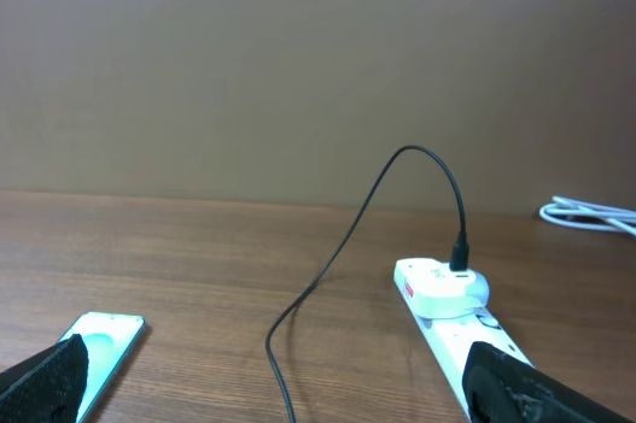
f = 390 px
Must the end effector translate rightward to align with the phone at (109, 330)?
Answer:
no
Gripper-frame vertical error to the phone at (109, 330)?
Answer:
down by 17.6cm
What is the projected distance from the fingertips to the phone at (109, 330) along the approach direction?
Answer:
21.2cm
